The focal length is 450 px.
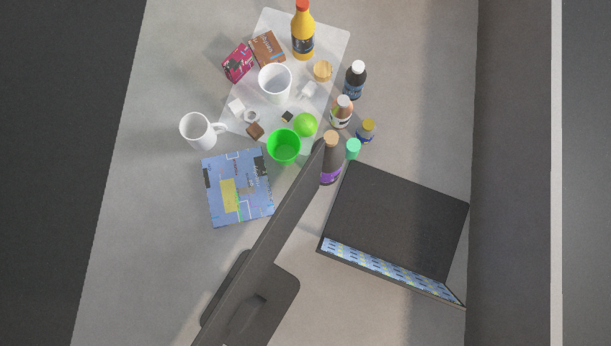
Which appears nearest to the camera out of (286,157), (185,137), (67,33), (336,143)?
(336,143)

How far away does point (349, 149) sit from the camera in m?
1.098

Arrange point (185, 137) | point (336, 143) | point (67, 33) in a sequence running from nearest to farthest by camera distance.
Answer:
point (336, 143), point (185, 137), point (67, 33)

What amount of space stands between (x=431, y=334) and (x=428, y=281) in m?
0.143

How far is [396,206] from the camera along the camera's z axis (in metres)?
1.139

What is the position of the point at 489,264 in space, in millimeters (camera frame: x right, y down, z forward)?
(435, 215, 1069)

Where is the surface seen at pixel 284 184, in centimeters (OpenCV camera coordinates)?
(-5.5, 2.9, 116.4)

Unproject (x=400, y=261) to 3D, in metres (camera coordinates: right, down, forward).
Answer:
(0.232, 0.216, 1.109)

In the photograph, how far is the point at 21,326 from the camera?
5.674 feet

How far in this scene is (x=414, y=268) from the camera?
3.627 ft

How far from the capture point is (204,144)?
44.67 inches

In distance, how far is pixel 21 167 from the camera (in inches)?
73.50

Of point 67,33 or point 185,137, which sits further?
point 67,33

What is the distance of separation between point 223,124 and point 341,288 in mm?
498

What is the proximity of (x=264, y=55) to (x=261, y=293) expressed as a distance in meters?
0.619

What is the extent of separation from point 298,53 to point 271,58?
7.3 centimetres

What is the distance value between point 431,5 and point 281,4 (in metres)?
0.423

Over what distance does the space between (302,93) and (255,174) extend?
25.1 cm

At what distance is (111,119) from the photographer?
6.272 ft

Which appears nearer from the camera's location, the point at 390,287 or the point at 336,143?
the point at 336,143

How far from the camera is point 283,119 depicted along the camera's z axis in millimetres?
1195

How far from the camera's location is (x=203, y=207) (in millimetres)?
1151
